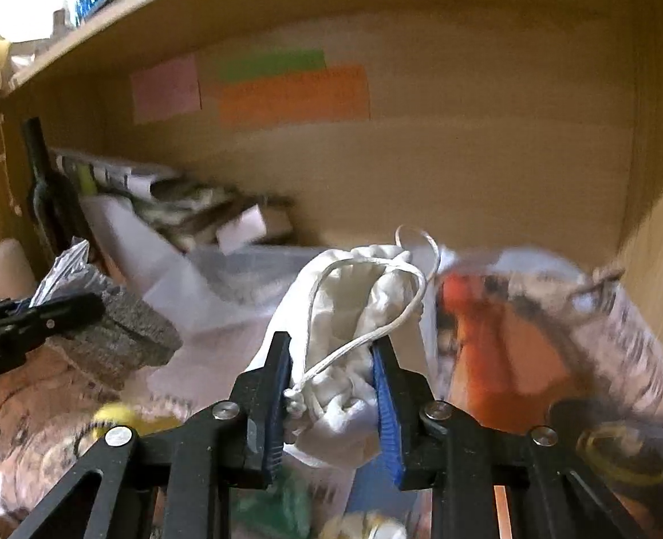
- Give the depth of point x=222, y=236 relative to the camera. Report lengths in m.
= 0.429
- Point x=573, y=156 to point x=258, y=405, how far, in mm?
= 399
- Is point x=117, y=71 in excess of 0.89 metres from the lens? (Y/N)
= N
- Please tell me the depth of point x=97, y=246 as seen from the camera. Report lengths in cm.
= 37.2
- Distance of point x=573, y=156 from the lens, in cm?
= 30.9
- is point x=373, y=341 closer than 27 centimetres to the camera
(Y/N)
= Y
